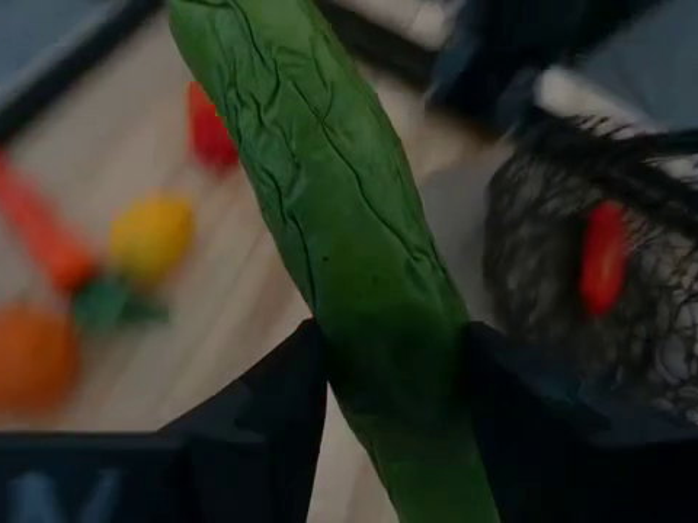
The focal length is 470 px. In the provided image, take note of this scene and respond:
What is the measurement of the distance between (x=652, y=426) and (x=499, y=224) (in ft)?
1.53

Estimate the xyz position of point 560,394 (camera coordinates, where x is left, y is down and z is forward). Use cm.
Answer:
(-3.2, 2.0, 7.0)

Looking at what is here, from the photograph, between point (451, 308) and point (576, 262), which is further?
point (576, 262)

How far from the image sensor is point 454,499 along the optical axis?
0.350 feet

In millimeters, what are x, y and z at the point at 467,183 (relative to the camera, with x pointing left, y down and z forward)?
(-134, -88, 531)

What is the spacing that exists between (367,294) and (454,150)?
489 mm

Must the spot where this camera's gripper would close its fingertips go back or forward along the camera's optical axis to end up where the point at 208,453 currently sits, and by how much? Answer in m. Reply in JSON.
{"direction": "back", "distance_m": 0.069}

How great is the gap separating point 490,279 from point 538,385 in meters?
0.42

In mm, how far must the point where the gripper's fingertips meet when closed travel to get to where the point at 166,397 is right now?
294

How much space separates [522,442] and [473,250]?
0.43 meters

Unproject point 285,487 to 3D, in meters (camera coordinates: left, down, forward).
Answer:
(0.009, 0.031, 0.065)

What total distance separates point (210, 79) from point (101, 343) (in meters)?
0.32

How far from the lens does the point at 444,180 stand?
0.52 meters

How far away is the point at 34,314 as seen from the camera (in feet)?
0.99

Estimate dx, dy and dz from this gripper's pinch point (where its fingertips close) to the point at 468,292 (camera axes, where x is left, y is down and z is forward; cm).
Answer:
(-10.7, 1.1, 35.6)

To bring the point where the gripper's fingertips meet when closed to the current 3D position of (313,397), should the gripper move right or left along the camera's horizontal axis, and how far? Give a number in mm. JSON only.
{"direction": "left", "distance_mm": 18}

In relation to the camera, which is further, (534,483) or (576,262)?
(576,262)

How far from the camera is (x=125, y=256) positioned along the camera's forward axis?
34.8 cm

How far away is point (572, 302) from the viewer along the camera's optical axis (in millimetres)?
485

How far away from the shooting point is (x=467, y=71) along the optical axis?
550 millimetres

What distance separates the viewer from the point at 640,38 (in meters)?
2.55

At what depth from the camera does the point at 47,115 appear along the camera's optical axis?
0.43m

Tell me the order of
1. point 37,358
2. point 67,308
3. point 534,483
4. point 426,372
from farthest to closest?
point 67,308 → point 37,358 → point 426,372 → point 534,483

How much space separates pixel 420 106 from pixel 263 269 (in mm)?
295

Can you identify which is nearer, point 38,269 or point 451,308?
point 451,308

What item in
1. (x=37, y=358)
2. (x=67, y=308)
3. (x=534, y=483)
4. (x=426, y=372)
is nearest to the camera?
(x=534, y=483)

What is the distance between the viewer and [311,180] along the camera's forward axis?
9.4 cm
